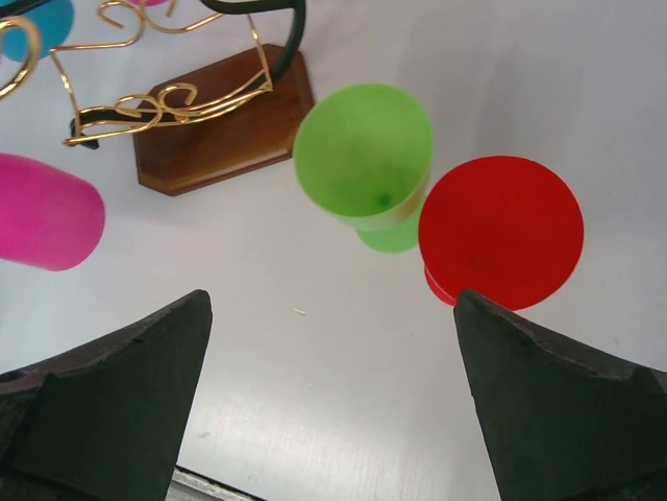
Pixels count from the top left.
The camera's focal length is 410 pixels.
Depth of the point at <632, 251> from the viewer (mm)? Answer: approximately 344 mm
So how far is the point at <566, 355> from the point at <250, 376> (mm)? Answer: approximately 357 mm
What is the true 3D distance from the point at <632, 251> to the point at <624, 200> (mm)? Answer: approximately 44 mm
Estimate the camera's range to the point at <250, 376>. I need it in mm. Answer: approximately 402 mm
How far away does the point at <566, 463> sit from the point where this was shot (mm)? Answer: approximately 79 mm
